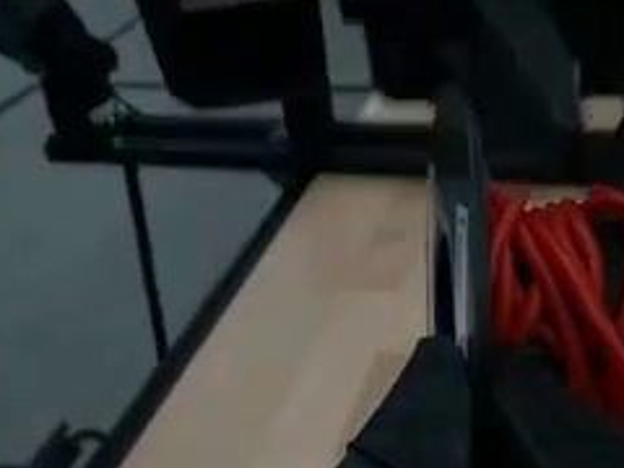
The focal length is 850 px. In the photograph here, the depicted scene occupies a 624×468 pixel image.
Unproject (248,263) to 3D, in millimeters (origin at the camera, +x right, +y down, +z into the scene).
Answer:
(-46, 23, 649)

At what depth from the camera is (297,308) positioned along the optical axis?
594 millimetres

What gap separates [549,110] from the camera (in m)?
0.141

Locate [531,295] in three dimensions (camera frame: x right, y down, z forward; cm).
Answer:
(3.3, 0.9, 12.5)

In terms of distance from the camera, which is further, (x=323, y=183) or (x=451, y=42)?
(x=323, y=183)

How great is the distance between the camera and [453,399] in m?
0.085

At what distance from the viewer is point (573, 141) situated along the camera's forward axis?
141mm

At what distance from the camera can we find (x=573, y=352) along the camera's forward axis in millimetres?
119

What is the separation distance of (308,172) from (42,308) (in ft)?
4.802

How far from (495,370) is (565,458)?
0.91 inches

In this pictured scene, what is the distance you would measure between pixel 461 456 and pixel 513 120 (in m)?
0.097

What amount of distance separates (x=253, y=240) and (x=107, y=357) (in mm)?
1283

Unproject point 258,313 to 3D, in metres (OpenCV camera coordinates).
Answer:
(-0.035, 0.055, 0.594)

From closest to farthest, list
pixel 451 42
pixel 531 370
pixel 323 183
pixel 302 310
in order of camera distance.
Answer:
pixel 531 370 → pixel 451 42 → pixel 302 310 → pixel 323 183

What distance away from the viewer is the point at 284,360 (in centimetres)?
54.6

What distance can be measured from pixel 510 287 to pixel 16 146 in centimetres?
295.1

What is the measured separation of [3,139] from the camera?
9.721ft

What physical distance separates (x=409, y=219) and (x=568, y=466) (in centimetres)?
60.7

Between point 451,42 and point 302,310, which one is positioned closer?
point 451,42

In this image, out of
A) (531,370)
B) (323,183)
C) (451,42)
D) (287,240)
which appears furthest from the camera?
(323,183)

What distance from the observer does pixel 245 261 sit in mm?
653

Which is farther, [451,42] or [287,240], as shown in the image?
[287,240]

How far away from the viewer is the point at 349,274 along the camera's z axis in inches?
24.40
